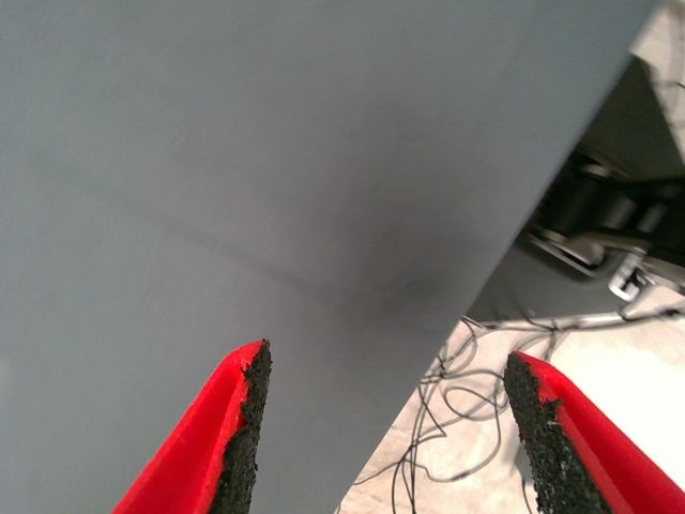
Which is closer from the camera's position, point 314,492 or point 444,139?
point 444,139

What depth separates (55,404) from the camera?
0.244 metres

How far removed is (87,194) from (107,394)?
0.388 ft

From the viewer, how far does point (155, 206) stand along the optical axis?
22.2 centimetres

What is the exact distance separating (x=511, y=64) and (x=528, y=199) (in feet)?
0.240

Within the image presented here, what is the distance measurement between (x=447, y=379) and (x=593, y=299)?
44.5 cm

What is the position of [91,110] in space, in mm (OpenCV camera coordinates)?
(-131, -76, 208)

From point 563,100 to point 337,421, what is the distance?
229 millimetres

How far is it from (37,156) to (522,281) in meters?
0.850

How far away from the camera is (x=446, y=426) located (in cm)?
119.7

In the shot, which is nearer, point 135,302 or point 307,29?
point 307,29

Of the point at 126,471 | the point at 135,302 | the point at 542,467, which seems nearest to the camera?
the point at 542,467

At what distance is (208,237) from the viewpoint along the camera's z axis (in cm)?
22.9

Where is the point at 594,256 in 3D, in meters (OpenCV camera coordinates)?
(0.493, -0.009, 0.832)

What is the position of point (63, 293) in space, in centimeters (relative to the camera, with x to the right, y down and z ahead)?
(-15.9, 1.8, 22.9)

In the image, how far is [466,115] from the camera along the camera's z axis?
0.222 meters

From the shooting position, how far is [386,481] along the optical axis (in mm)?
1226

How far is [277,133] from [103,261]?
119 mm

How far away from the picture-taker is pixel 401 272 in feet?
0.793

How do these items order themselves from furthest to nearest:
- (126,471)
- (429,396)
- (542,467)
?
(429,396), (126,471), (542,467)

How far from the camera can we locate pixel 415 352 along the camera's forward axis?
0.256 m

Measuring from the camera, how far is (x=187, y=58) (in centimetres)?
20.6

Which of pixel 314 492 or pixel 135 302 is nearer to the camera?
pixel 135 302
